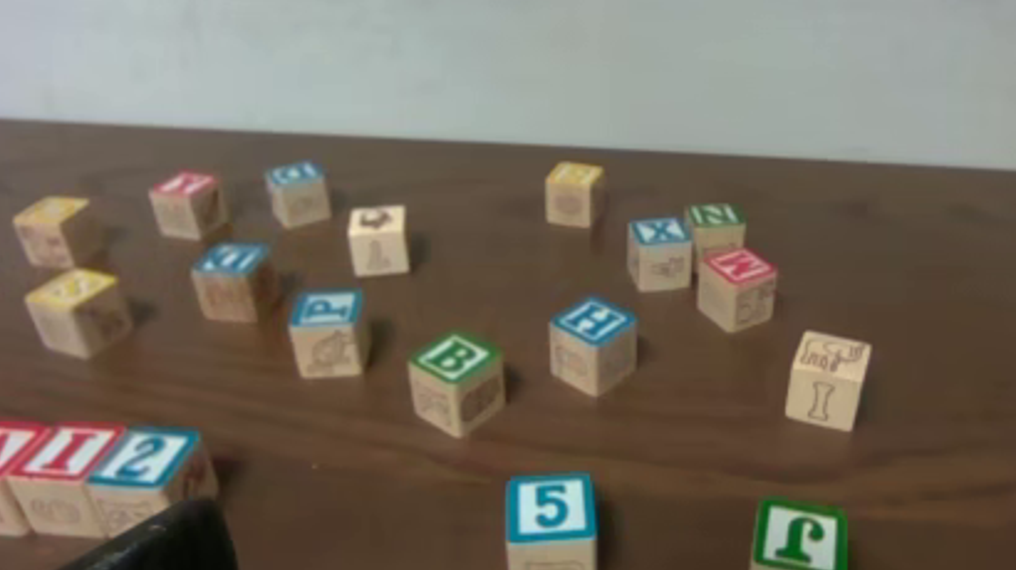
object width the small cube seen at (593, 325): 3.9 cm
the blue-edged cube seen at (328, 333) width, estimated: 3.4 cm
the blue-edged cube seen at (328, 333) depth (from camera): 36.8 cm
